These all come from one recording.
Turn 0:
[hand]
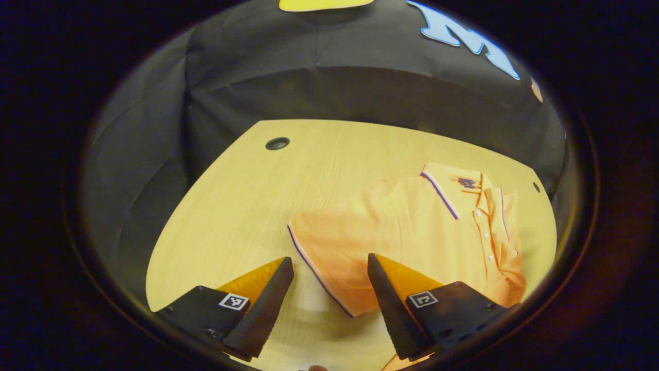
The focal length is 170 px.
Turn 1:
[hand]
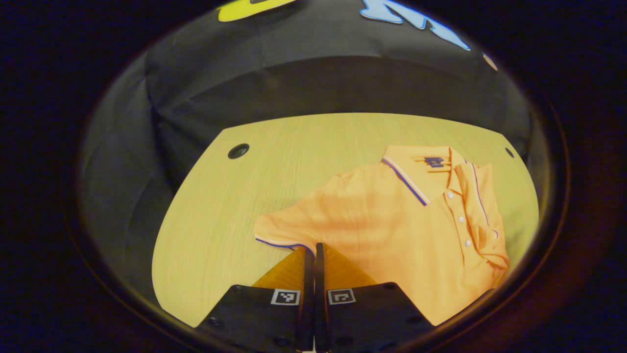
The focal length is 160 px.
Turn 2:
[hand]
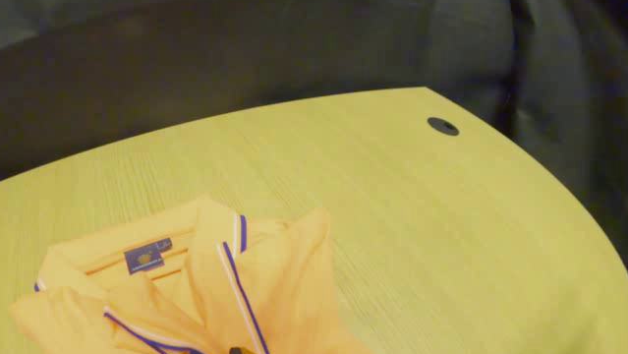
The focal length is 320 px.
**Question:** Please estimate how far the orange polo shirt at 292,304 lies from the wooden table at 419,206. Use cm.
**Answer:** 18.8

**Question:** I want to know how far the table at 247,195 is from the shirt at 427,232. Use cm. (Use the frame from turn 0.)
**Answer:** 28.6

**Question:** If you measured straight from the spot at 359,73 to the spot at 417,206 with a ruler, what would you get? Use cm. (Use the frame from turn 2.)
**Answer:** 29.4

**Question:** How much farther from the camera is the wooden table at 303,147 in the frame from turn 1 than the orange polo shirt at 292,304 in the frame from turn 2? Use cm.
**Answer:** 11.9

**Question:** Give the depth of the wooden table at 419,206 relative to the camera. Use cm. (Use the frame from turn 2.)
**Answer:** 31.9

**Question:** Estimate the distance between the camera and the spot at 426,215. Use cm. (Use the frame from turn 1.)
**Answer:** 16.9

